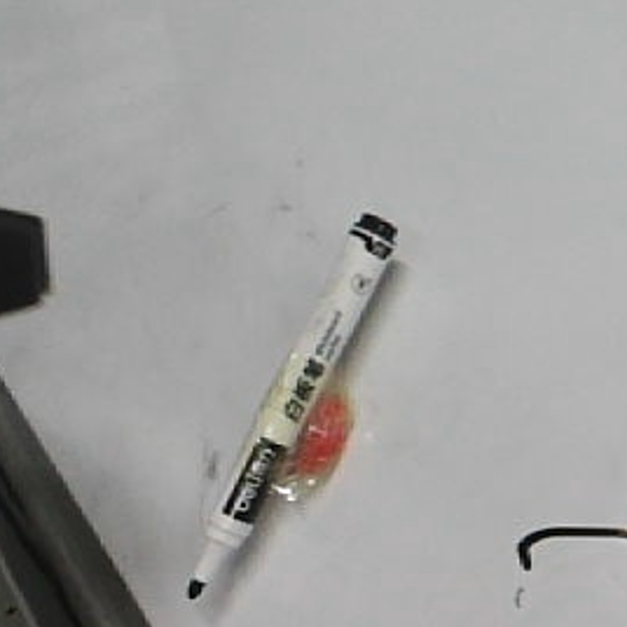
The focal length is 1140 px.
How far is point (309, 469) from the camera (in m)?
0.377
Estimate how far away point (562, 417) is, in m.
0.332
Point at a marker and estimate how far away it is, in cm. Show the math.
Position in the image: (370, 239)
Edges: (189, 594), (382, 220)
Apparent size = sqrt((382 - 189)**2 + (594 - 220)**2) = 421 px
Physical size ~ 13.7 cm
Depth = focal length * physical size / apparent size = 1140 * 13.7 / 421 = 37.1 cm
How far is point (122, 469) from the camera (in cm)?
45.0
